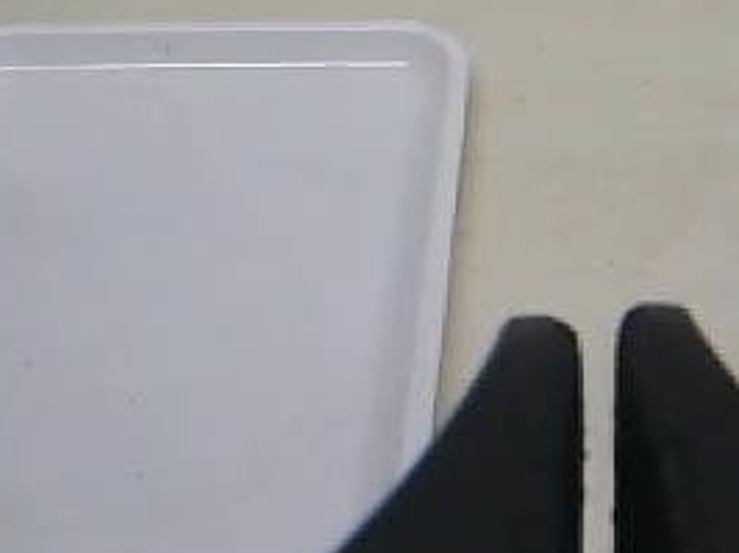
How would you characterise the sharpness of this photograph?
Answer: The photograph is somewhat soft and lacks fine detail.
depth from camera for the tray located at <79, 318>
[inches]
Answer: Looks like 16.4 inches.
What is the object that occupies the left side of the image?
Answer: A white tray with a raised rim.
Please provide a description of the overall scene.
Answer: An empty white tray with a raised rim and a rounded corner rests on a pale beige surface. The two dark fingers of a gripper extend into view from the lower right, with a narrow gap between them.
